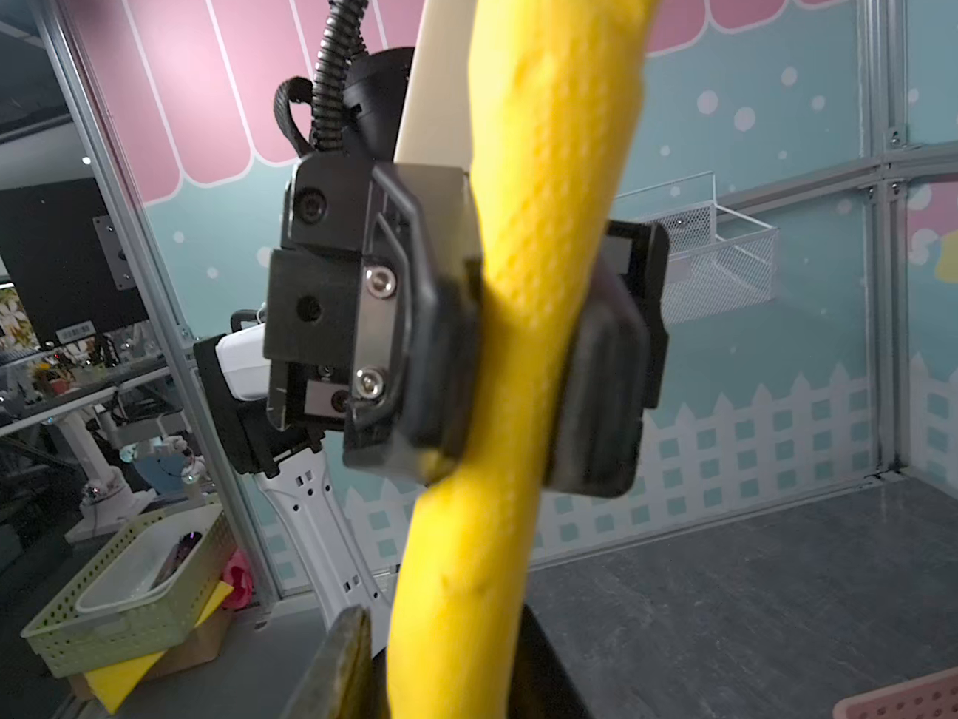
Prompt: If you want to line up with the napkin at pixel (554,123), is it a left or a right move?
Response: right

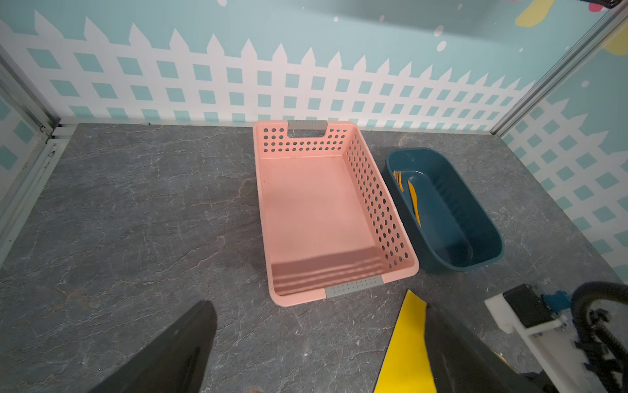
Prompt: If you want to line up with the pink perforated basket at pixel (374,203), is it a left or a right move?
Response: right

